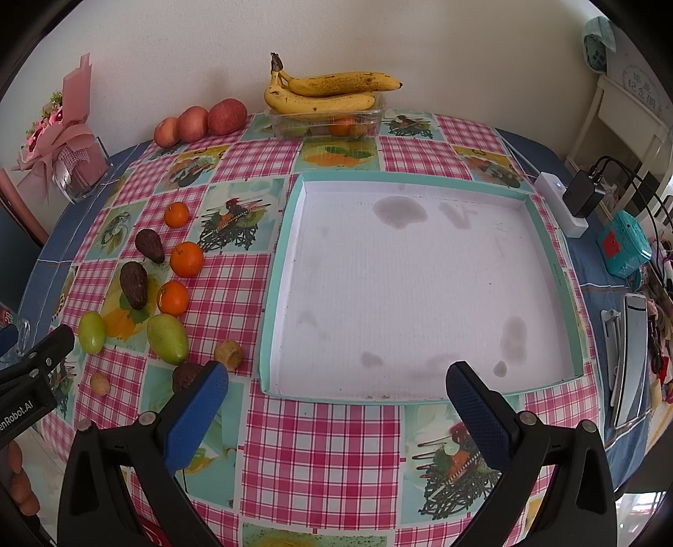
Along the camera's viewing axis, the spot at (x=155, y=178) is 35 centimeters out.
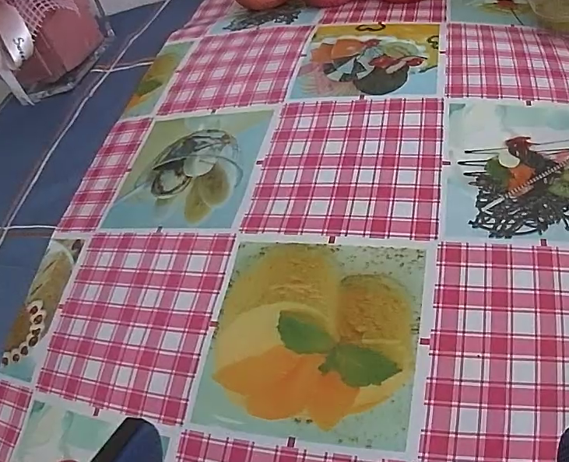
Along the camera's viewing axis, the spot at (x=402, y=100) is 34 centimeters out.
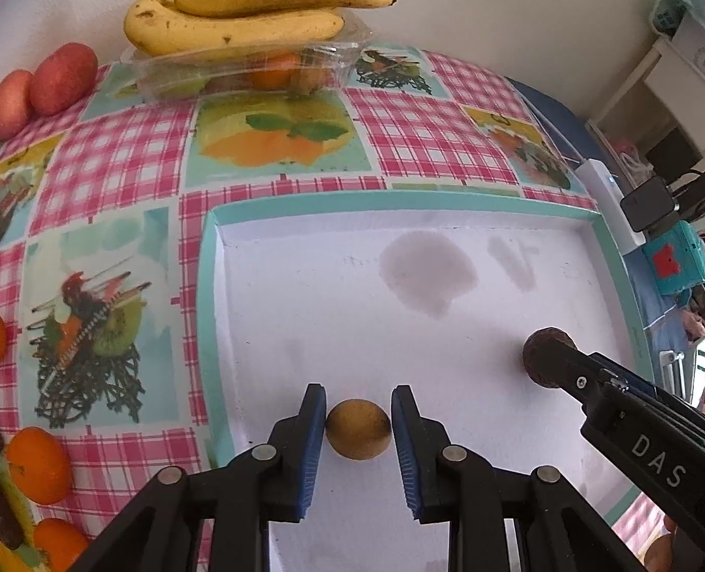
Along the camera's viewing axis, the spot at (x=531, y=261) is 20 centimeters out.
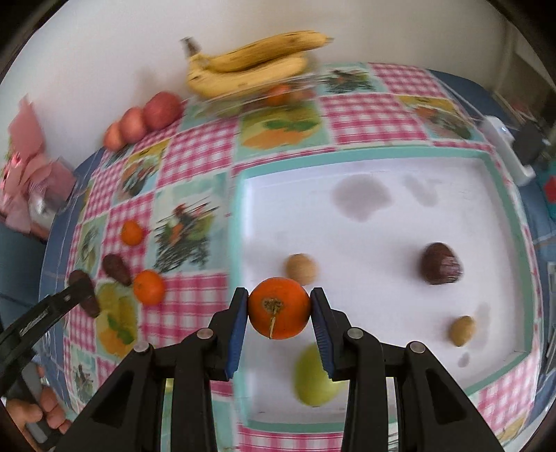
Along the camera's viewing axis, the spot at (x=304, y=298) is 11 centimeters out.
